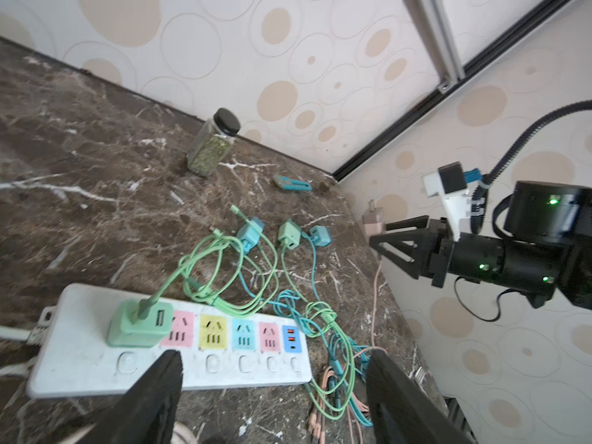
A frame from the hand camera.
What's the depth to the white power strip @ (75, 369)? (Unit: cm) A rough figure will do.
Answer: 18 centimetres.
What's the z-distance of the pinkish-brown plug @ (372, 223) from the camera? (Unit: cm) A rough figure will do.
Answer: 39 centimetres.
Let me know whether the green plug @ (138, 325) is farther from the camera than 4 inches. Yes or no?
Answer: Yes.
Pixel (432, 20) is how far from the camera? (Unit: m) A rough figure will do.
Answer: 0.54 metres.
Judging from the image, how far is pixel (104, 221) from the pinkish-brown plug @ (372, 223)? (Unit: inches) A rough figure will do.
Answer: 14 inches.
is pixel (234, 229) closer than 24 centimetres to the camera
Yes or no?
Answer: No.
